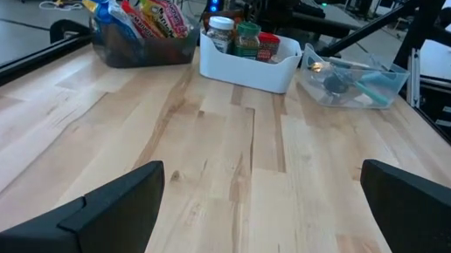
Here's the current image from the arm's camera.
The fingertips would come level with the green seasoning can after a forward move of 44 centimeters.
